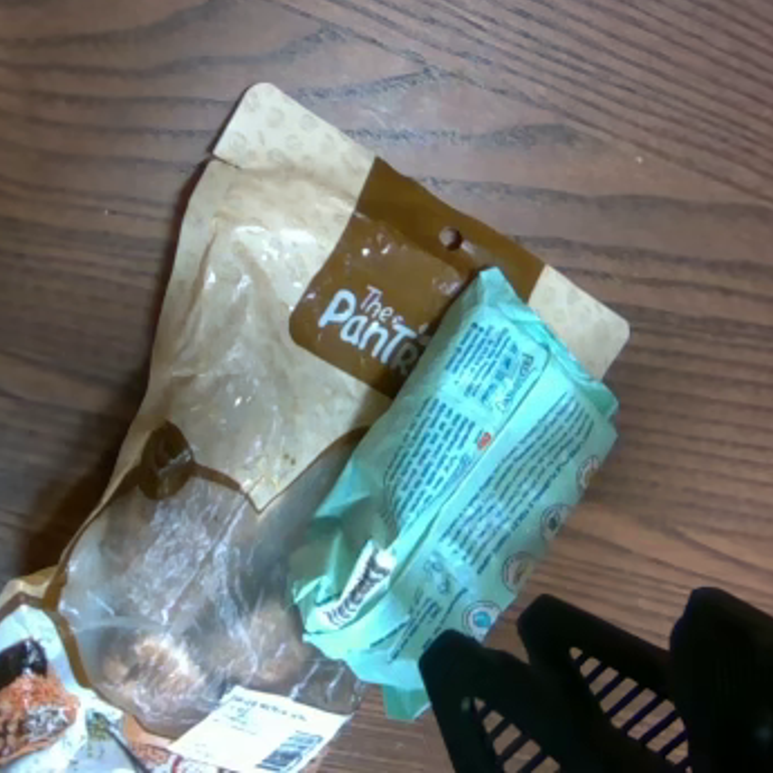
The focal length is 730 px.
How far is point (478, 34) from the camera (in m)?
0.22
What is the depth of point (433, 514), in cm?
21.2
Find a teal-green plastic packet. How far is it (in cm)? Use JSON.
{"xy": [442, 514], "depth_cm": 21.4}
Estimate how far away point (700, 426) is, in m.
0.27
